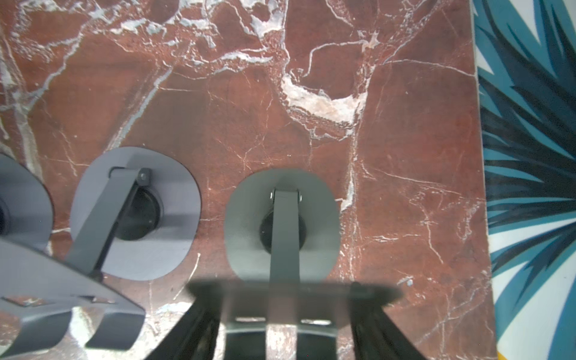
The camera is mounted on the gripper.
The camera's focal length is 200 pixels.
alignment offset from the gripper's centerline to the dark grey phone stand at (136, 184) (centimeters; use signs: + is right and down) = [-9, -3]
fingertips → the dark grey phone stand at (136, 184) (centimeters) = 11
